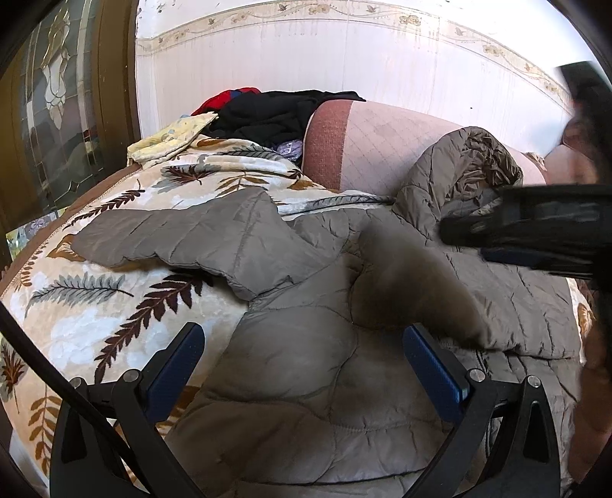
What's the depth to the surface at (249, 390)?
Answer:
152 mm
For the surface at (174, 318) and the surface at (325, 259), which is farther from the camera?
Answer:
The surface at (325, 259)
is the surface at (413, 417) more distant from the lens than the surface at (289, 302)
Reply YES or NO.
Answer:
NO
